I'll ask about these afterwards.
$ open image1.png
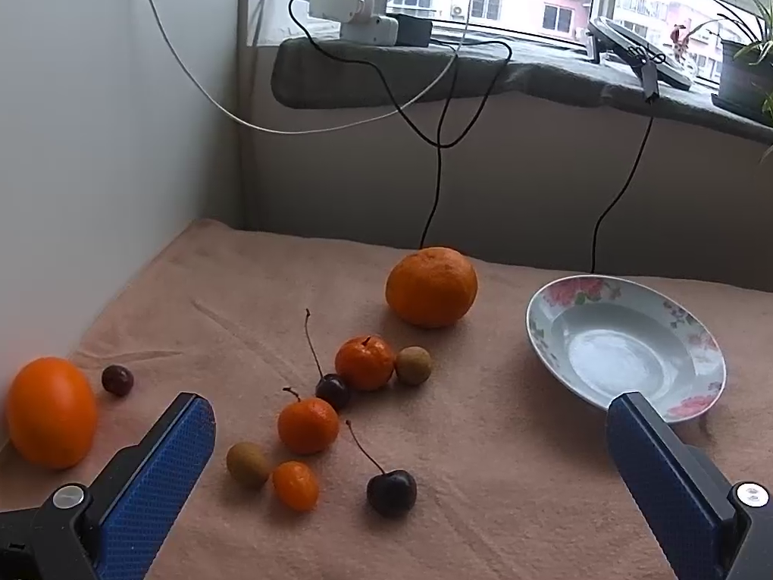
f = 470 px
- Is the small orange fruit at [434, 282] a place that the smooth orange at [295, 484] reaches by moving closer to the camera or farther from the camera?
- Farther.
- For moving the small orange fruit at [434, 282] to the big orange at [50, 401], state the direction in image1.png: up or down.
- Down.
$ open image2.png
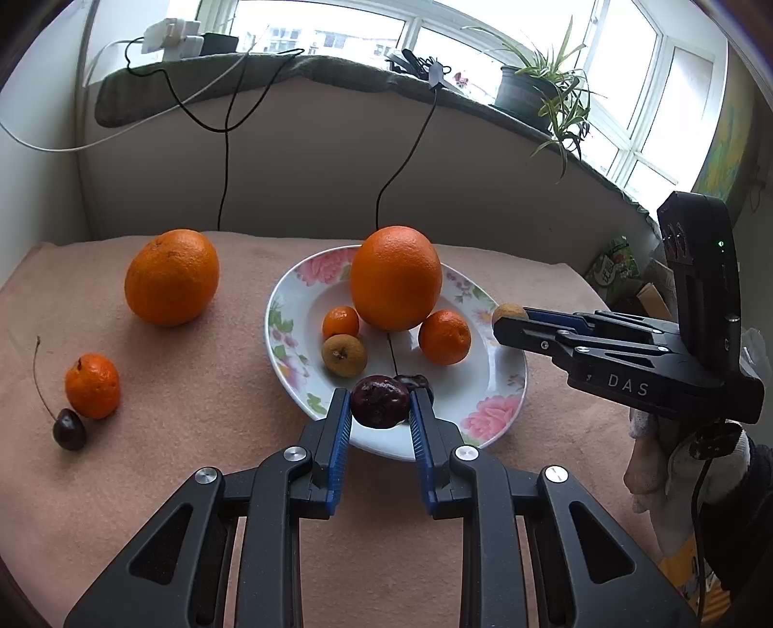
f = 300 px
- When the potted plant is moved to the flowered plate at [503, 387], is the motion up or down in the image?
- Down.
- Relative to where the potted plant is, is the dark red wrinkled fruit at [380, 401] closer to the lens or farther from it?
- Closer.
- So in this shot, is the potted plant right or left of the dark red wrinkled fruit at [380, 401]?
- Right.
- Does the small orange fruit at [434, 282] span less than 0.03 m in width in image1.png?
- No.
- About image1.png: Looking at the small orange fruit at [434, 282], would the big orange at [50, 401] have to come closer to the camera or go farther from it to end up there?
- Farther.
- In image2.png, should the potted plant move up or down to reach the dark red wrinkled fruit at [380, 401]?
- Down.
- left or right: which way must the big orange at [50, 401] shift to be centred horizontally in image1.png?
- Right.
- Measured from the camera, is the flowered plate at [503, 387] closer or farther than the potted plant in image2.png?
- Closer.
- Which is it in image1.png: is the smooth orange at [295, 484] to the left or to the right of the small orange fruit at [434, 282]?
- Left.
